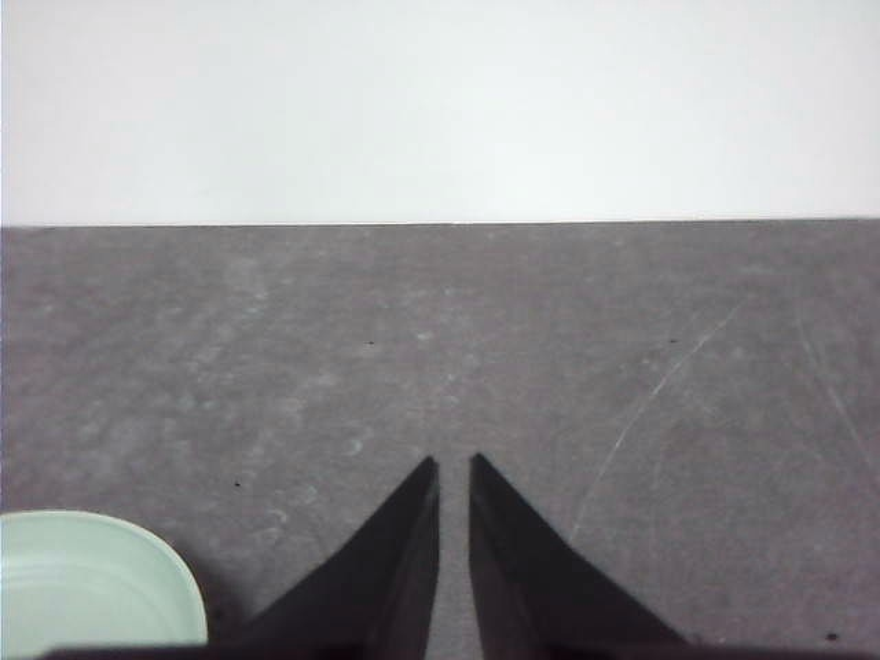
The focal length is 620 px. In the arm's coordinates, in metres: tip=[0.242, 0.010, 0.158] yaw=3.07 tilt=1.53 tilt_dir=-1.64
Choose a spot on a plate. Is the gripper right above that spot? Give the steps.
Plate: at (90, 578)
Spot straight below the gripper: below the image
Gap right in the image ≈ -0.169 m
Gap up in the image ≈ 0.105 m
Image right, in the arm's axes = (cos(yaw), sin(yaw)) = (cos(3.07), sin(3.07)) = (-0.997, 0.072)
Image up, in the arm's axes = (-sin(yaw), cos(yaw)) = (-0.072, -0.997)
Move = gap right × image right + gap up × image up = -0.169 × (-0.997, 0.072) + 0.105 × (-0.072, -0.997) = (0.161, -0.117) m
Goal = tip + move = (0.242, 0.010) + (0.161, -0.117) = (0.403, -0.107) m
Distance to move = √(0.161² + (-0.117)²) = 0.199 m
Lined up (within 0.02 m)? 0.199 ≥ 0.02, so no
